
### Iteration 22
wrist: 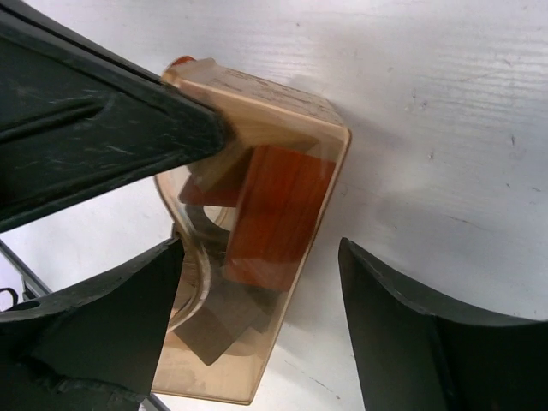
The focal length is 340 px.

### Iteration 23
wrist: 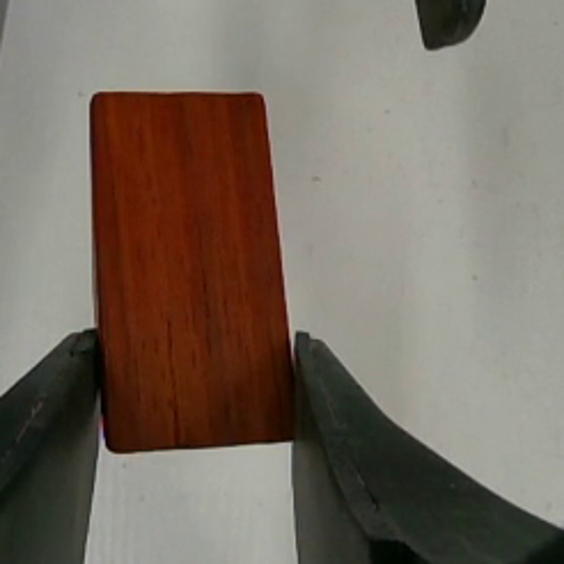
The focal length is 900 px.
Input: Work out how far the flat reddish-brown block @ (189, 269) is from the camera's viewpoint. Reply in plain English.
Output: Depth: 14.3 centimeters.
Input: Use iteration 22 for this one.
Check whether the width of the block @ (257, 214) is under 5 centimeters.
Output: Yes
